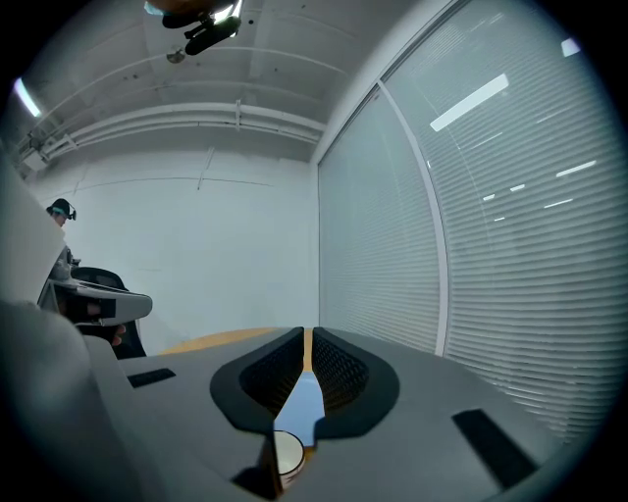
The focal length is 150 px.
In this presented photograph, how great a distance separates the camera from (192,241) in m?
1.174

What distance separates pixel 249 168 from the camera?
4.765 ft

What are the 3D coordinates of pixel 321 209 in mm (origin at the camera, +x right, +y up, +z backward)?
(85, 424, -1384)

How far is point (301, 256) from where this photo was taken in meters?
1.489

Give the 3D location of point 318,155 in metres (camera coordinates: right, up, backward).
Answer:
(0.065, 1.088, -1.458)

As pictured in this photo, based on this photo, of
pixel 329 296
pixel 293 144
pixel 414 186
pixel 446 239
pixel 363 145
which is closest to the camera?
pixel 446 239

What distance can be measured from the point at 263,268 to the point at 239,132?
1.739 metres

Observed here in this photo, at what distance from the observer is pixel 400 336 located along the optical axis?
1.781 ft

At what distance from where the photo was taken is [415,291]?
51.2cm

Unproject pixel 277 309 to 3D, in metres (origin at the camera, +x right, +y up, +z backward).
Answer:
(-0.338, -0.537, -1.340)

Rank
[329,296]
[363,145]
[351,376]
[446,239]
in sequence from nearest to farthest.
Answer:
[351,376] < [446,239] < [363,145] < [329,296]

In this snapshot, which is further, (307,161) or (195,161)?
(307,161)

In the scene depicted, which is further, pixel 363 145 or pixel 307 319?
pixel 307 319

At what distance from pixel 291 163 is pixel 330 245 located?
1.206 metres

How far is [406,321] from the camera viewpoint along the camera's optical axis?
20.89 inches

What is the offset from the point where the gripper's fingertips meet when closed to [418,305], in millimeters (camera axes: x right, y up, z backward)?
(425, -153, -384)

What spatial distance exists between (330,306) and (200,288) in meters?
1.188

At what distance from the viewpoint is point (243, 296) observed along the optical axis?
1276mm

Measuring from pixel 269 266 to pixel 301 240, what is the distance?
1.376ft

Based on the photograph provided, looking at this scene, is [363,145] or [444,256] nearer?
[444,256]

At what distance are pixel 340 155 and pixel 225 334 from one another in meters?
1.480

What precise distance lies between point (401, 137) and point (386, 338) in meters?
0.986

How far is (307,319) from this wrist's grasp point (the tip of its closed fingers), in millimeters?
1360

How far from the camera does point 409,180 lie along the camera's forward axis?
541 millimetres

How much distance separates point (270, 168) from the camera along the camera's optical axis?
153.8 cm

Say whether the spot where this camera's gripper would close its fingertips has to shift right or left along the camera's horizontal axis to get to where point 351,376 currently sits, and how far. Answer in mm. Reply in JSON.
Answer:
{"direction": "right", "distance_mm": 27}

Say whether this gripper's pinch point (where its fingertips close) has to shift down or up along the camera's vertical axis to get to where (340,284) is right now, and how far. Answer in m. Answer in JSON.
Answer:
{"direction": "down", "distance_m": 0.175}
